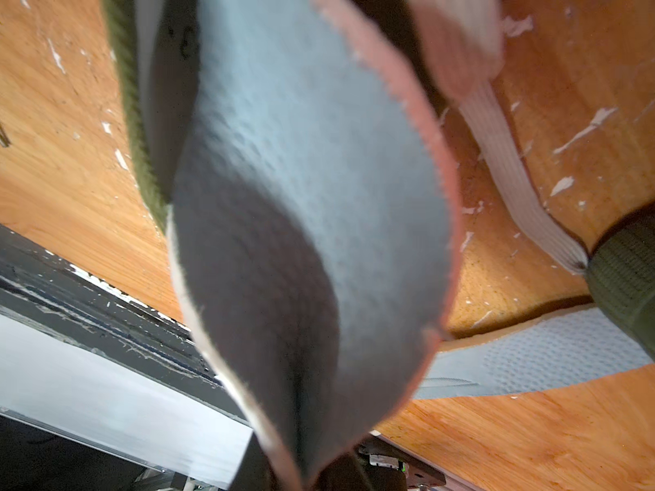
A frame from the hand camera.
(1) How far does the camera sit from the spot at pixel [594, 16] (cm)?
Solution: 10.3
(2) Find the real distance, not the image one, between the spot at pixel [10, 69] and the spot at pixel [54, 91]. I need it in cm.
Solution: 2.1
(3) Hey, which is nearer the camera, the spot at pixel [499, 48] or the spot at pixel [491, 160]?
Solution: spot at pixel [499, 48]
